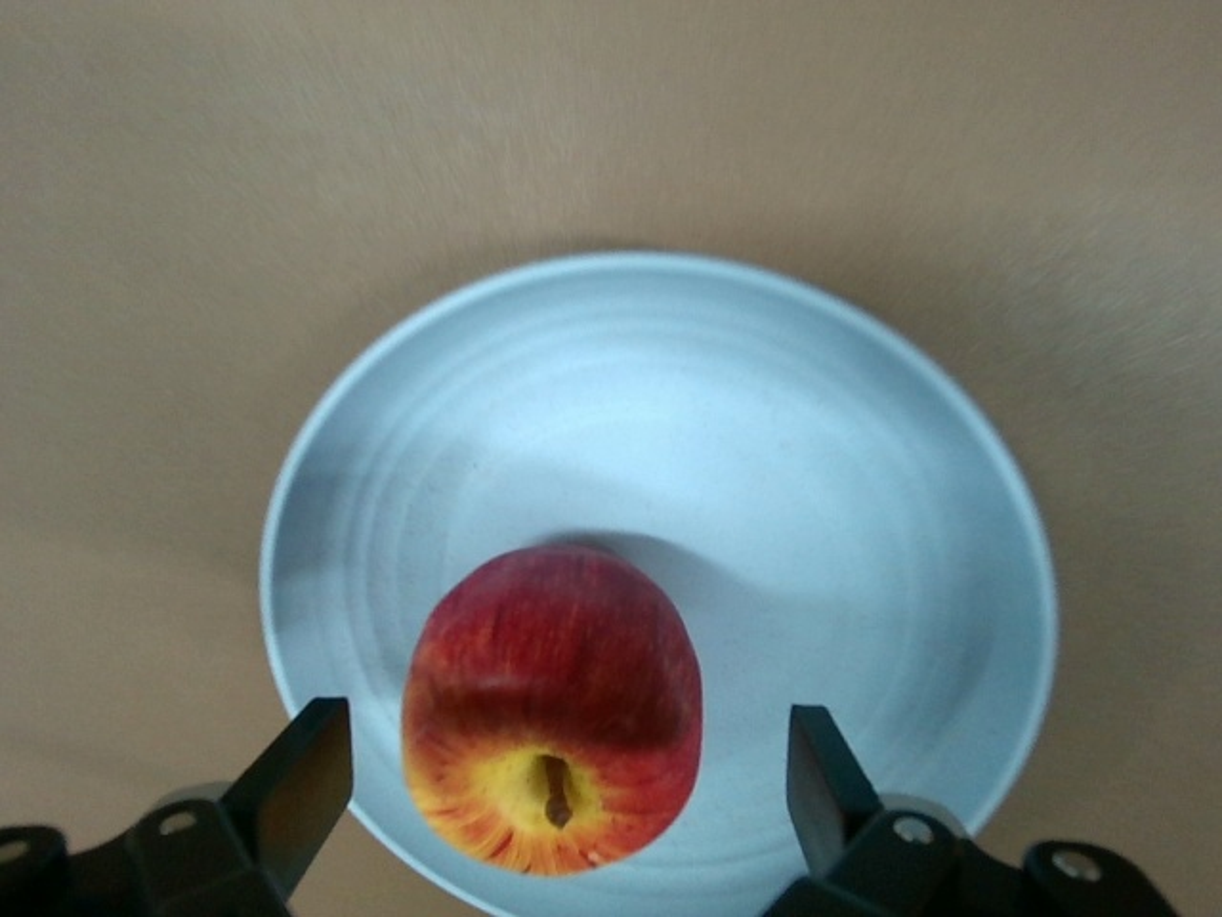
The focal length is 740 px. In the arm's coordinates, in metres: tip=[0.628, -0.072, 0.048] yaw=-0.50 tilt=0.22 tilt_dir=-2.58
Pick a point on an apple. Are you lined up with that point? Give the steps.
Apple: pixel (554, 711)
Going straight down, the gripper lands at: (570, 746)
Offset right in the picture: about 0.000 m
Offset up in the picture: about 0.017 m
Picture right, in the arm's axes = (cos(yaw), sin(yaw)) = (cos(-0.50), sin(-0.50)) = (0.878, -0.479)
Picture up, in the arm's axes = (-sin(yaw), cos(yaw)) = (0.479, 0.878)
Move = offset right * picture right + offset up * picture up = 0.000 * (0.878, -0.479) + 0.017 * (0.479, 0.878) = (0.008, 0.015) m
Goal = tip + move = (0.628, -0.072) + (0.008, 0.015) = (0.636, -0.057) m
Distance to move = sqrt(0.008^2 + 0.015^2) = 0.017 m
Lined up (within 0.02 m)? 0.017 < 0.02, so yes
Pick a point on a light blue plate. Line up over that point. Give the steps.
Light blue plate: pixel (707, 419)
Going straight down, the gripper lands at: (570, 746)
Offset right in the picture: about 0.029 m
Offset up in the picture: about 0.065 m
Picture right, in the arm's axes = (cos(yaw), sin(yaw)) = (cos(-0.50), sin(-0.50)) = (0.878, -0.479)
Picture up, in the arm's axes = (-sin(yaw), cos(yaw)) = (0.479, 0.878)
Move = offset right * picture right + offset up * picture up = 0.029 * (0.878, -0.479) + 0.065 * (0.479, 0.878) = (0.057, 0.043) m
Goal = tip + move = (0.628, -0.072) + (0.057, 0.043) = (0.685, -0.029) m
Distance to move = sqrt(0.057^2 + 0.043^2) = 0.071 m
Already lined up (within 0.02 m)? 0.071 >= 0.02, so no
